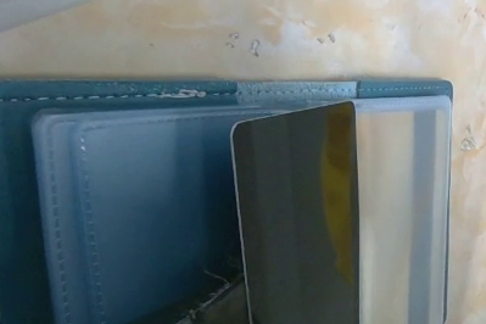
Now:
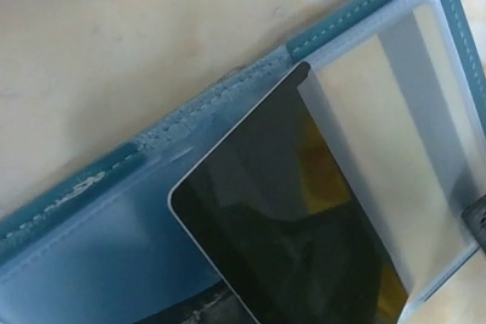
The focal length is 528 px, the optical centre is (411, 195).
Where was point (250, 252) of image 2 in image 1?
moved
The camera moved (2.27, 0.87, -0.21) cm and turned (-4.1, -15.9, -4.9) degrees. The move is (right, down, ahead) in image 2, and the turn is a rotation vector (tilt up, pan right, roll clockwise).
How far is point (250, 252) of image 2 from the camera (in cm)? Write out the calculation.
Same point in image 1: it moved, so can't triangulate
Depth by eye ≈ 12.0 cm
